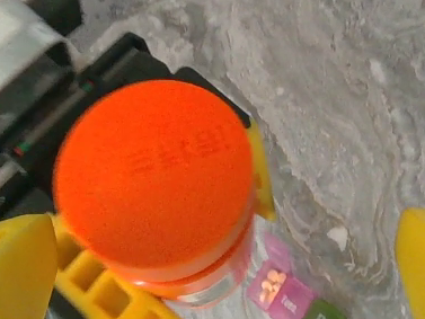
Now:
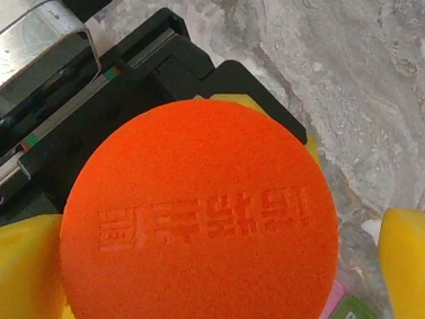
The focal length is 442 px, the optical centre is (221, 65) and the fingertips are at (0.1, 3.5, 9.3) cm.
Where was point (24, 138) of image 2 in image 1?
[18, 144]
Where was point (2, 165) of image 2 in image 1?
[1, 167]
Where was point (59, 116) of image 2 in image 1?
[45, 126]
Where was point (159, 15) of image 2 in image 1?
[124, 38]
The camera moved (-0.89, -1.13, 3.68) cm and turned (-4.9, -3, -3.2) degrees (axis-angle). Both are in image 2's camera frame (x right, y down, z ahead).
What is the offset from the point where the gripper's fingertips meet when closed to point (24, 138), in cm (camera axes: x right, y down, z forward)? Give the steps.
In image 1: (18, 144)
Lens distortion: small
With the camera's turn undone = (18, 144) rotated by (4.9, 3, 3.2) degrees = (44, 94)
Disparity in y = 94 - 138 = -44 px
Pixels from centre = 94 - 65 = 29 px
Depth = (focal length * move down - pixels from centre * move ahead) / disparity = (442 * (-1.13) - 29 * 3.68) / (-44) = (-499.46 - 106.72) / (-44) = -606.18 / (-44) = 13.8 cm
Right of the camera = (x - centre x) * depth / focal length = (24 - 221) * 13.8 / 442 = -6.2 cm
Down from the camera = (y - centre y) * depth / focal length = (138 - 65) * 13.8 / 442 = 2.3 cm
Offset = (right, down, depth) - fingertips = (-6.2, 2.3, 13.8) - (0.1, 3.5, 9.3) = (-6.3, -1.2, 4.5) cm
Between the fingers? no
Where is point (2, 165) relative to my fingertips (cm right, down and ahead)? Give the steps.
In image 1: (1, 167)
Lens distortion: small
With the camera's turn undone = (1, 167) rotated by (4.9, 3, 3.2) degrees = (28, 115)
Disparity in y = 115 - 165 = -50 px
Pixels from centre = 115 - 65 = 50 px
Depth = (focal length * move down - pixels from centre * move ahead) / disparity = (442 * (-1.13) - 50 * 3.68) / (-50) = (-499.46 - 184) / (-50) = -683.46 / (-50) = 13.7 cm
Right of the camera = (x - centre x) * depth / focal length = (2 - 221) * 13.7 / 442 = -6.8 cm
Down from the camera = (y - centre y) * depth / focal length = (165 - 65) * 13.7 / 442 = 3.1 cm
Offset = (right, down, depth) - fingertips = (-6.8, 3.1, 13.7) - (0.1, 3.5, 9.3) = (-6.9, -0.4, 4.4) cm
Between the fingers? no
